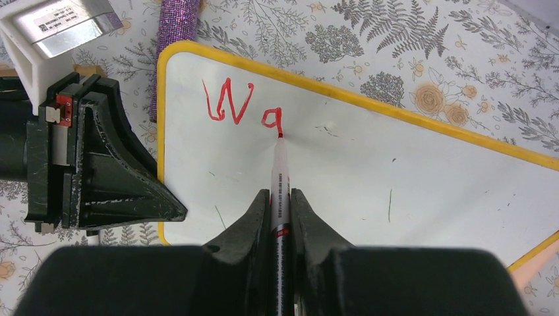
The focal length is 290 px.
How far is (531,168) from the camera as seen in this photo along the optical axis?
17.7 cm

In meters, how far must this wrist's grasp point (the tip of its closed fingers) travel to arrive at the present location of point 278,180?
0.01

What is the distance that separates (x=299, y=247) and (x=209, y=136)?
141 mm

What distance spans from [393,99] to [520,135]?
173 mm

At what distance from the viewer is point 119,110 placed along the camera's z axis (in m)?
0.22

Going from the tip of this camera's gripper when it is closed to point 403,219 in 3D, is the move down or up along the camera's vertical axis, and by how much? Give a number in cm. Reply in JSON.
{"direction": "down", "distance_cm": 2.6}

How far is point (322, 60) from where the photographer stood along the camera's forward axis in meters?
0.35

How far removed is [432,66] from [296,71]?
0.586 feet

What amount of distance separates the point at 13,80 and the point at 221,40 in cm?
22.5

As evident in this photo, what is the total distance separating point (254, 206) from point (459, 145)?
0.454 ft

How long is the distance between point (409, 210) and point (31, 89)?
25.1 centimetres

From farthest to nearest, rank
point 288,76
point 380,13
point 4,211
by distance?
point 380,13 → point 4,211 → point 288,76

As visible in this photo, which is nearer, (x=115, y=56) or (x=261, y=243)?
(x=261, y=243)

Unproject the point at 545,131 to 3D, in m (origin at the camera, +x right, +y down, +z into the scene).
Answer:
(0.343, -0.039, 0.367)

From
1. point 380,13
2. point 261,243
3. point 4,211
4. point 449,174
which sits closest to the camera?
point 261,243

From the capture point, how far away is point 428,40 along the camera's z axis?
1.216ft

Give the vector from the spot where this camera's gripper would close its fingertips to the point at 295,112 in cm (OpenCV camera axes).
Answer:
(0.9, -4.9, 3.0)

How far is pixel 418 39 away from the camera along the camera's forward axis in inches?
14.56

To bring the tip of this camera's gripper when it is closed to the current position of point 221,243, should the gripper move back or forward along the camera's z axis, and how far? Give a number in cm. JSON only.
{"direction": "back", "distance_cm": 6.9}

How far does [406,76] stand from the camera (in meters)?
0.36

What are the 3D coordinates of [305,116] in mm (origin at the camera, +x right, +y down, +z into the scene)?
(15, -28, 180)

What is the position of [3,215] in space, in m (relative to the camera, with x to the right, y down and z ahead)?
(-0.299, 0.058, 0.303)

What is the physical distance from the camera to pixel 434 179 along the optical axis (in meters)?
0.19

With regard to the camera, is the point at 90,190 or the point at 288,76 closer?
the point at 288,76

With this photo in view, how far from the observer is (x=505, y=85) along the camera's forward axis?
0.37m

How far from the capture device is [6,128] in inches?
6.80

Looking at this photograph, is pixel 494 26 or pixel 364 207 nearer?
pixel 364 207
